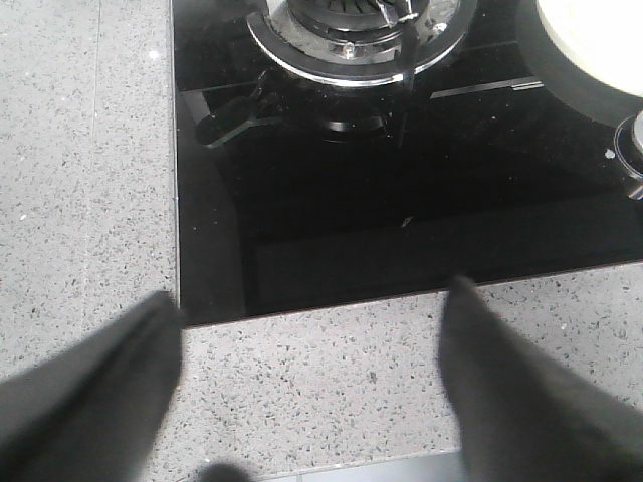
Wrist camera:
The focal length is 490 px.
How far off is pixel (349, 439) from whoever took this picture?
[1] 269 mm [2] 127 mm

1

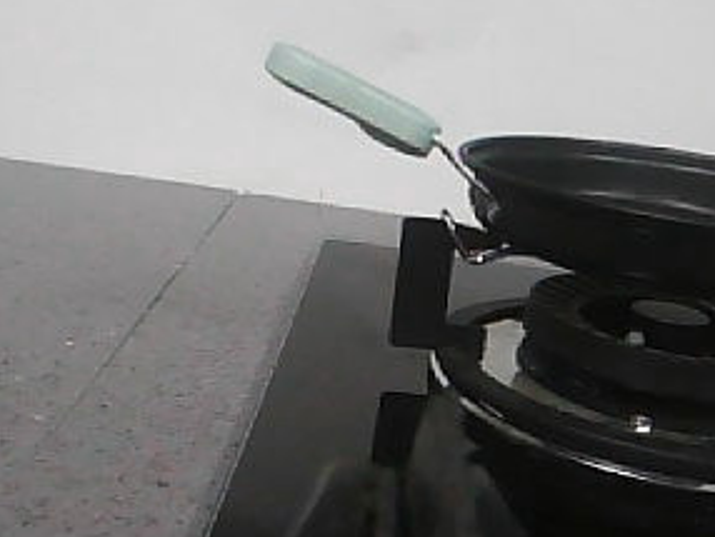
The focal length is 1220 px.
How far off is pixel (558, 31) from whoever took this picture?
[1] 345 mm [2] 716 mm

2

